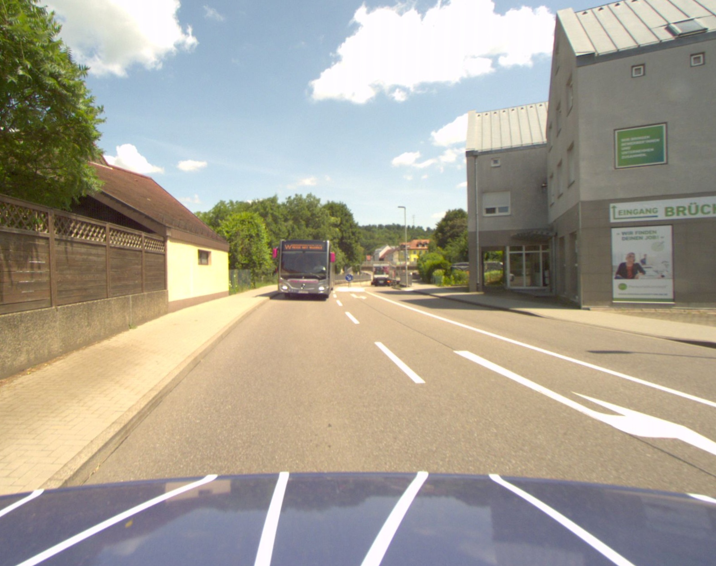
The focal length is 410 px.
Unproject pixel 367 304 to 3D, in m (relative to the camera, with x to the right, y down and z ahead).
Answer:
(0.20, 1.00, 19.80)

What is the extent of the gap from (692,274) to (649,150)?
4074mm

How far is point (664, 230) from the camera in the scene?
583 inches

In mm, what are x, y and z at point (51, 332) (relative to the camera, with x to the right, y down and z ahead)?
(-4543, 751, 5348)

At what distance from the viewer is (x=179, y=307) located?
1238 cm

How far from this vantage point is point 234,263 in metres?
28.6

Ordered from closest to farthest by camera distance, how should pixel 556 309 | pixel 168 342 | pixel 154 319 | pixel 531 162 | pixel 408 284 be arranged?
pixel 168 342 → pixel 154 319 → pixel 556 309 → pixel 531 162 → pixel 408 284

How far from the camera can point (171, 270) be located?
38.6 feet

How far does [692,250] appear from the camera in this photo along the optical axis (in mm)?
14650

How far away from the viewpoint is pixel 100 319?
7.05 metres

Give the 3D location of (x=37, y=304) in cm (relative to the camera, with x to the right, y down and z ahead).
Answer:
(-466, 32, 520)

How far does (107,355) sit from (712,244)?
1699cm

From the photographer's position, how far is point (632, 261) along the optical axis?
1509cm

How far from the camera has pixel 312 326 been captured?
11.6 metres

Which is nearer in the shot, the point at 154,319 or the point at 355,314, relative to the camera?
the point at 154,319

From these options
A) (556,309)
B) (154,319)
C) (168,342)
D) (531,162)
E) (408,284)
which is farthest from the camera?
(408,284)

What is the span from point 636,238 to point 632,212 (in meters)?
0.85

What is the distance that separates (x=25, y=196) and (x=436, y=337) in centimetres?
917

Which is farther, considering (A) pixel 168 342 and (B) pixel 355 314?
(B) pixel 355 314

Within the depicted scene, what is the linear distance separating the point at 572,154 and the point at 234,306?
14.3 m

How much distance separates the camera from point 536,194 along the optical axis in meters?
25.5

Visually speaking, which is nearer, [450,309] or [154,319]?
[154,319]

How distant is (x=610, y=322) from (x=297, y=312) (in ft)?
31.3
